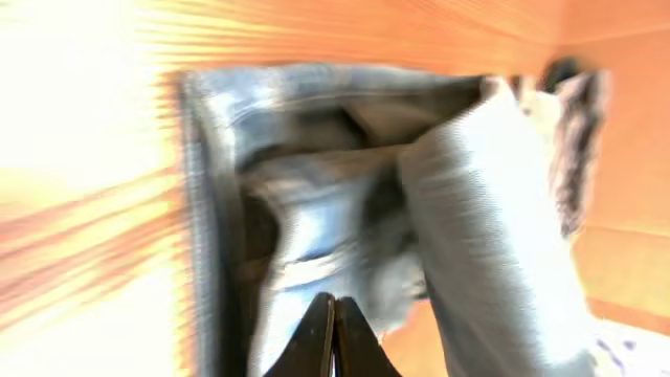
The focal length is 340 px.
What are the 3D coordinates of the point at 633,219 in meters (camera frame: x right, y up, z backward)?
(0.640, -0.065, -0.724)

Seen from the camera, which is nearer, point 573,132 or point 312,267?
point 312,267

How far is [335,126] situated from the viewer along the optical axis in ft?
0.700

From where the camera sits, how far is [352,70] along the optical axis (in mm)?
218

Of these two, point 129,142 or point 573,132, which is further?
point 573,132

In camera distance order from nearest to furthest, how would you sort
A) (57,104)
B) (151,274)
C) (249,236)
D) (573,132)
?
1. (57,104)
2. (151,274)
3. (249,236)
4. (573,132)

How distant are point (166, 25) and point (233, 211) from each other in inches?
3.53

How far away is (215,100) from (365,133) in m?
0.095

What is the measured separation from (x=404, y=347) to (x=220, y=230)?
0.951 feet

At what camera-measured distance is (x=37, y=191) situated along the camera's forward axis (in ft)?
0.398

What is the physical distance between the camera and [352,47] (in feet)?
0.751

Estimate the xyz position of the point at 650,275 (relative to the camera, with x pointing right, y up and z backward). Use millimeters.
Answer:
(687, -189, -736)

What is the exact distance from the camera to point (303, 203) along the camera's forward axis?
15.7cm

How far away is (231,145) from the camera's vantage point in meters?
0.169

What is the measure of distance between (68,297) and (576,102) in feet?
2.748

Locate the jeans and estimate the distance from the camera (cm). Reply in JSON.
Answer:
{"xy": [314, 209], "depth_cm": 15.9}

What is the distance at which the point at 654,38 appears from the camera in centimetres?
63.0

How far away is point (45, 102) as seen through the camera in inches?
4.67
